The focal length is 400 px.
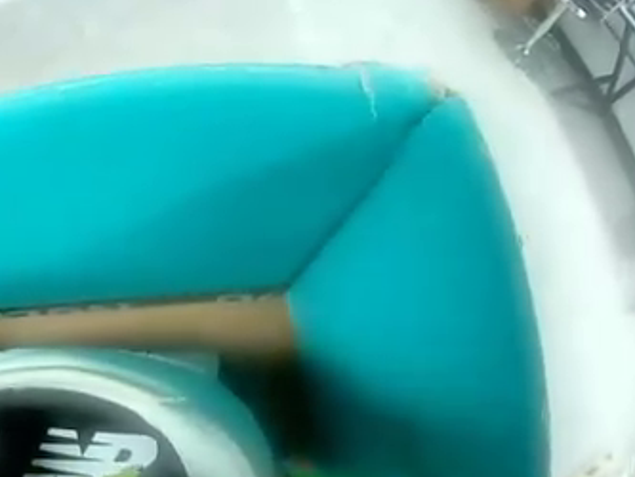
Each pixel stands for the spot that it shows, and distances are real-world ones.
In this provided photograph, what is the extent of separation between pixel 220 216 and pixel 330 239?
43mm

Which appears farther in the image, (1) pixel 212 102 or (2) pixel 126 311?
(2) pixel 126 311

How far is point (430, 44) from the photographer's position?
1.126ft

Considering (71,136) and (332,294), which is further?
(332,294)

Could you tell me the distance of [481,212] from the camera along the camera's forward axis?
0.249ft

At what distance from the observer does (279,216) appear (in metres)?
0.117

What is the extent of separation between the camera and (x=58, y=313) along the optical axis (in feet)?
0.513

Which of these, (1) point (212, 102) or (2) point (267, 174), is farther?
(2) point (267, 174)

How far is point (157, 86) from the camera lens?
0.211ft

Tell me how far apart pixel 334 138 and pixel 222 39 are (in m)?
0.220

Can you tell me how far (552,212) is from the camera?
32.8 centimetres

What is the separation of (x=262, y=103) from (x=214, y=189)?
0.100 feet

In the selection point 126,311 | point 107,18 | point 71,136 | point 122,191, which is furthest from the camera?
point 107,18

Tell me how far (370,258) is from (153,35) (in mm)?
234

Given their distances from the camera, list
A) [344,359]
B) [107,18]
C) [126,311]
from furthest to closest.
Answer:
[107,18] > [126,311] > [344,359]

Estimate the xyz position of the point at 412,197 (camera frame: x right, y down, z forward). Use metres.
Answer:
(0.023, -0.010, 0.095)

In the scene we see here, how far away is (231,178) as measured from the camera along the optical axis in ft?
0.310

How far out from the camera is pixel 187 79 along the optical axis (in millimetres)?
66

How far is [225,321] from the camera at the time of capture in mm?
178

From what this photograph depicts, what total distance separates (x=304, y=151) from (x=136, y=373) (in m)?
0.072

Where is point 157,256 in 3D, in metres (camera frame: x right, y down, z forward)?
(-0.052, 0.005, 0.124)

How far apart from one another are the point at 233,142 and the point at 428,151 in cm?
4.2

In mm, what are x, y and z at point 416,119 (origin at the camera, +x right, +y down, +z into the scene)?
(23, -27, 86)
